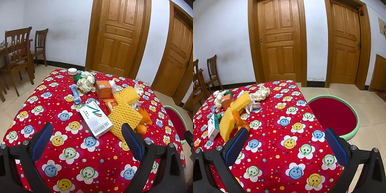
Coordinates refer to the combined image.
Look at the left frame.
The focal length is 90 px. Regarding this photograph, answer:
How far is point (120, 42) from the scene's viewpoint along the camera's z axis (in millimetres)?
1446

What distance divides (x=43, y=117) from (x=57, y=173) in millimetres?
152

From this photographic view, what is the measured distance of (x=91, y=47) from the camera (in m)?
1.482

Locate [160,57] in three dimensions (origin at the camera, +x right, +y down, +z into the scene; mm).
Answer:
(1108, -661, 1176)

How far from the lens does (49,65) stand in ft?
6.147

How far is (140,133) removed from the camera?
0.205 meters

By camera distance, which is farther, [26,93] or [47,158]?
[26,93]

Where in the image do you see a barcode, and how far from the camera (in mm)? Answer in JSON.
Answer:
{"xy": [101, 127], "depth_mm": 193}

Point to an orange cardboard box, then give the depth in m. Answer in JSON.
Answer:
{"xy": [103, 90], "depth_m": 0.287}

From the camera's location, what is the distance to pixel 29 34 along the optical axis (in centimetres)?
71.8

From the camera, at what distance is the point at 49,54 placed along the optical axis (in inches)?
67.26

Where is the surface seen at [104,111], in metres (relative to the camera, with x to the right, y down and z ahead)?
(0.024, 0.044, 0.268)

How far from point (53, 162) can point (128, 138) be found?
0.151m

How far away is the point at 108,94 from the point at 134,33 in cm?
161.1

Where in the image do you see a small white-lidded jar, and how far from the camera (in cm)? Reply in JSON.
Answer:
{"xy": [72, 73], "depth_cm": 38.0}

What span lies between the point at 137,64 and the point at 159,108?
51.07 inches

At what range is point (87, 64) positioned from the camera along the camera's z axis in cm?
165.3

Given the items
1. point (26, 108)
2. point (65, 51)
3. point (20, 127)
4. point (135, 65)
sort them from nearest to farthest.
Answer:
point (20, 127)
point (26, 108)
point (135, 65)
point (65, 51)

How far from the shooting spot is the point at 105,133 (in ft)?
0.689

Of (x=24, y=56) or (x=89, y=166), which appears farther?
(x=24, y=56)
